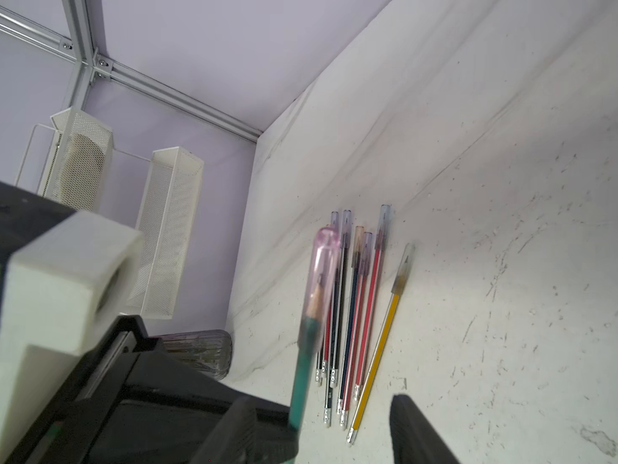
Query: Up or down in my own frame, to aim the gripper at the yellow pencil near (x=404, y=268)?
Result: Down.
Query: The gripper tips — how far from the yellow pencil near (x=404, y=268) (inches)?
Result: 7.8 in.
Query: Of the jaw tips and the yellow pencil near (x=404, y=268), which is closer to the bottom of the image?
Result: The jaw tips.
